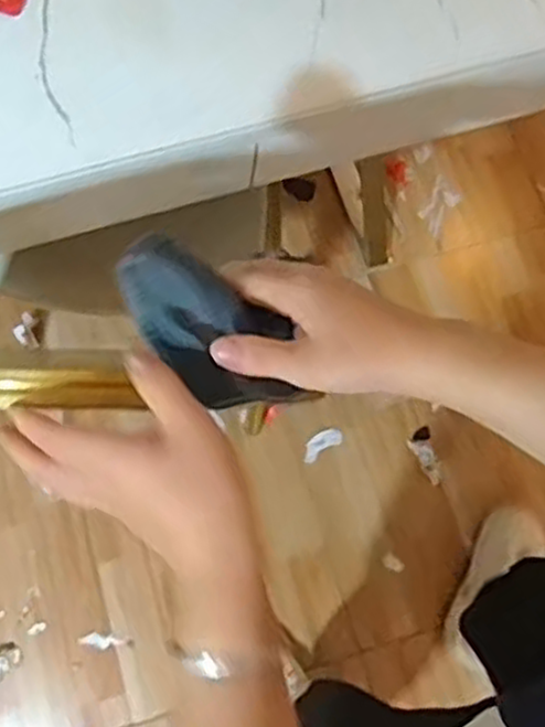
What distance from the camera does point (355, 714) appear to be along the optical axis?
88.1cm

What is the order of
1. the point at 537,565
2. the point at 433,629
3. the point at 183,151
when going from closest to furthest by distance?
the point at 183,151 → the point at 537,565 → the point at 433,629

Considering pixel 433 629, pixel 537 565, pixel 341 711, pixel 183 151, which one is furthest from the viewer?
pixel 433 629

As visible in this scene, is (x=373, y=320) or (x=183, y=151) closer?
(x=373, y=320)

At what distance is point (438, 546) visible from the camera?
1.373 m

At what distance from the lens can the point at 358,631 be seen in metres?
1.358

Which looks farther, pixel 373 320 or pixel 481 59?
pixel 481 59

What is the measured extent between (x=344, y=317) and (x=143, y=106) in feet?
1.225

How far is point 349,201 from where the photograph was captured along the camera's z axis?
147.9 cm

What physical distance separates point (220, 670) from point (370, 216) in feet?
3.828

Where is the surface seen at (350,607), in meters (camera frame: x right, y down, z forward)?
(0.120, 0.383, 1.365)

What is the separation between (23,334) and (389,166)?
2.396ft

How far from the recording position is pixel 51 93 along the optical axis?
701 millimetres

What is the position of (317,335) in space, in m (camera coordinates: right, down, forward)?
(0.024, -0.016, 0.448)

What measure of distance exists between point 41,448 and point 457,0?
1.968ft

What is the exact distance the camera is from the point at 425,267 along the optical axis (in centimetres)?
145.9

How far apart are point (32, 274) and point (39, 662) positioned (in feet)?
2.149

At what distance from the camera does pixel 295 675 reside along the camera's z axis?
127.4cm

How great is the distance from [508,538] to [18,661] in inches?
30.66

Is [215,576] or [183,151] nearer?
[215,576]

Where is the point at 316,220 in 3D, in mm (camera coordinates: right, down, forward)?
(81, -269, 1482)

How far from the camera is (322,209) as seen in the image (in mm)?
1483

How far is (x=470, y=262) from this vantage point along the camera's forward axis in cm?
145.5
